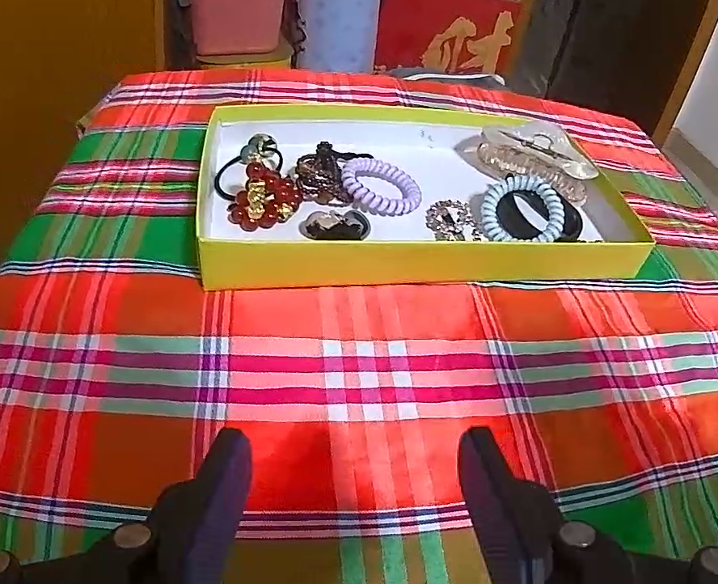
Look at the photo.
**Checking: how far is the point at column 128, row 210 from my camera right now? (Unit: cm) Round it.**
29 cm

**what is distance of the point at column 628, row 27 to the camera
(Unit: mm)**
1669 mm

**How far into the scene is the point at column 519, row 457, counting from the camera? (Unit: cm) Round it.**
21 cm

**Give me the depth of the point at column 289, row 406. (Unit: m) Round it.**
0.21 m

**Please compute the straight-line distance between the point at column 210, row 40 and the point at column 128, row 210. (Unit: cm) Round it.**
75 cm

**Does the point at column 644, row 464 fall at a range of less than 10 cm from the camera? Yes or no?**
no

